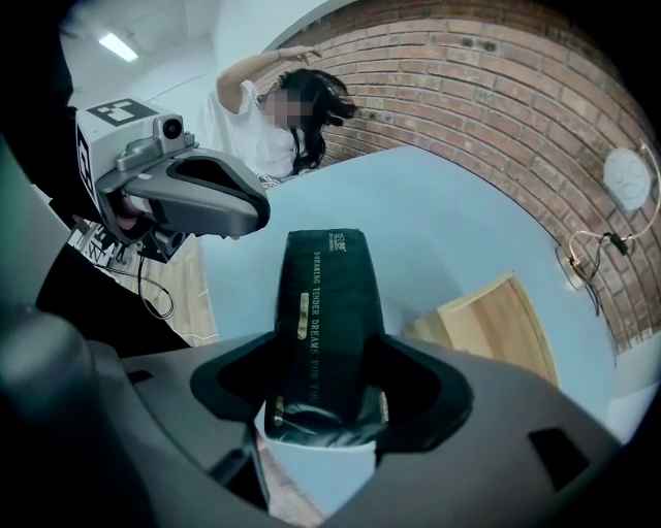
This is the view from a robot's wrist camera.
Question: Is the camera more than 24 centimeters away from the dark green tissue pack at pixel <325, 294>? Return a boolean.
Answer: false

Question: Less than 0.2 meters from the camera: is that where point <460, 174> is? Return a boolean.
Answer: false

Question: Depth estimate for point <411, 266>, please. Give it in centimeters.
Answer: 21.7

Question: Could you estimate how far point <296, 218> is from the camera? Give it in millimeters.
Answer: 290

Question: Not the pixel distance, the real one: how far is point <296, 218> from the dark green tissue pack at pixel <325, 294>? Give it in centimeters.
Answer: 21.6

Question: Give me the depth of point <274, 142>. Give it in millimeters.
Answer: 573

